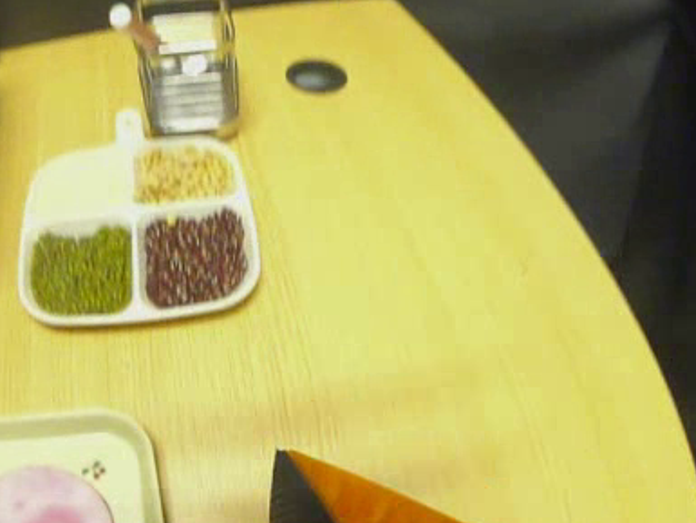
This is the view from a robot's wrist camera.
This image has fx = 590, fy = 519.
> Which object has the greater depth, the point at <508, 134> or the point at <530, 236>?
The point at <508, 134> is more distant.
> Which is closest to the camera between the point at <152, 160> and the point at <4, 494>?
Closer: the point at <4, 494>
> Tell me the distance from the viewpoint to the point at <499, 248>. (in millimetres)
Somewhere near 410 millimeters.
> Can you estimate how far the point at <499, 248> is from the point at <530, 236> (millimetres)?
I'd say 32 millimeters.
